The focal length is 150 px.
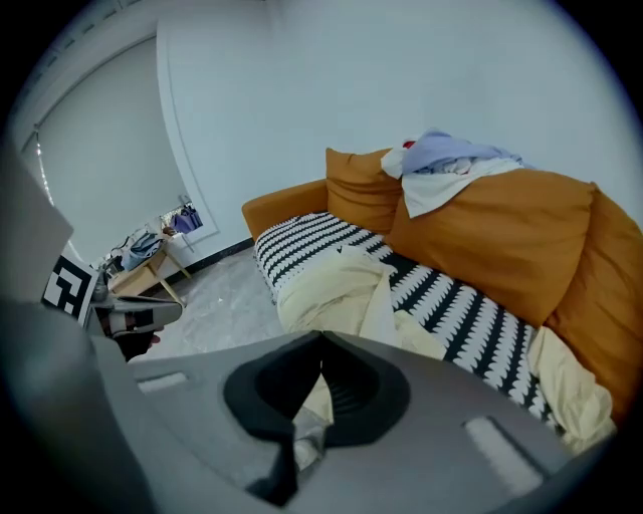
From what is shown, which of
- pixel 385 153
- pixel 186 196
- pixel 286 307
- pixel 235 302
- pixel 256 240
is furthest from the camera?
pixel 186 196

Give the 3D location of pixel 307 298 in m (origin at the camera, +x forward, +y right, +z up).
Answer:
(0.341, -0.035, -0.099)

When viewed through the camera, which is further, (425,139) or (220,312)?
(220,312)

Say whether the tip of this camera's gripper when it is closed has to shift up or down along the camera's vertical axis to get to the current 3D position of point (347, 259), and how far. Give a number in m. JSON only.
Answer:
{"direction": "up", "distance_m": 0.043}

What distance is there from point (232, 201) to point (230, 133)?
0.58 meters

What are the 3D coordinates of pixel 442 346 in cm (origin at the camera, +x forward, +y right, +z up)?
(20.2, 21.0, -16.1)

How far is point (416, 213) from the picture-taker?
323 mm

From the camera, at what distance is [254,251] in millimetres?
732

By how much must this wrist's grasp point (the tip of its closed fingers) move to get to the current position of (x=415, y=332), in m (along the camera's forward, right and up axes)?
(0.119, 0.169, -0.082)

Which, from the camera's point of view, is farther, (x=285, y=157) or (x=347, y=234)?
(x=285, y=157)

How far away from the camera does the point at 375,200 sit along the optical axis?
20.46 inches

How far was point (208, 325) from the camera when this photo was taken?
29.67 inches

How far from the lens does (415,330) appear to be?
22.9 cm

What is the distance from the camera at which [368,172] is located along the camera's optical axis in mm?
494

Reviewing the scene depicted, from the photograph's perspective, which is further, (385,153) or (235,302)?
(235,302)

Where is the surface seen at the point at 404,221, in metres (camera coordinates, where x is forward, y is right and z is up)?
(0.376, 0.219, 0.093)

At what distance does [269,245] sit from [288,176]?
0.98 m

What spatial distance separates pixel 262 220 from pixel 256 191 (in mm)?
707

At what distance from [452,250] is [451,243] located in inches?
0.70

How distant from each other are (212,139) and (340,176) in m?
1.14

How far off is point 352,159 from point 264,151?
934 millimetres

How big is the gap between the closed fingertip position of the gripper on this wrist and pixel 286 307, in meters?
0.29

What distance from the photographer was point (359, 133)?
0.69 meters

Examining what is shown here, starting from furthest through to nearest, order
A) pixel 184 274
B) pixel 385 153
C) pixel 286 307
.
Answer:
pixel 184 274 → pixel 385 153 → pixel 286 307

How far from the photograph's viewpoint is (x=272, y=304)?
32.60 inches

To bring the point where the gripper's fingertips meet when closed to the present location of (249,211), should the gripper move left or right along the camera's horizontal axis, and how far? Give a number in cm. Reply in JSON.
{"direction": "left", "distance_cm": 35.4}

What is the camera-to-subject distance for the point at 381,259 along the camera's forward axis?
43.3 centimetres
